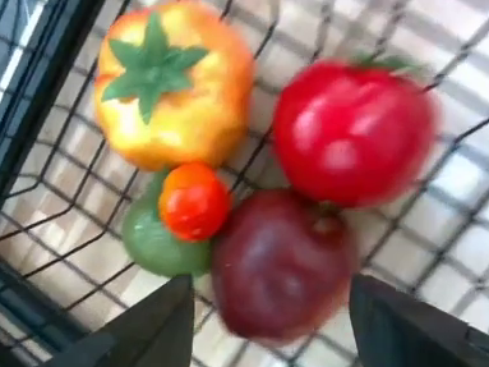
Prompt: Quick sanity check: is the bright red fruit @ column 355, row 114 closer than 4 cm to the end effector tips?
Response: No

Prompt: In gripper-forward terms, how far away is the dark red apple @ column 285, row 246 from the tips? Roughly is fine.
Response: Still 6 cm.

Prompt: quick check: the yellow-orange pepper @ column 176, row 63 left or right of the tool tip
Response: Left.

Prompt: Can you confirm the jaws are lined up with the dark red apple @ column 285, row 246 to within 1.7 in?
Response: Yes

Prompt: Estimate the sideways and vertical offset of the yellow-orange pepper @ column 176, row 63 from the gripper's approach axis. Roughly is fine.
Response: Move the gripper 4 cm left and 6 cm up.

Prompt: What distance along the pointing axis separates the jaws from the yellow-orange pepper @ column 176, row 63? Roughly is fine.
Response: 9 cm forward.

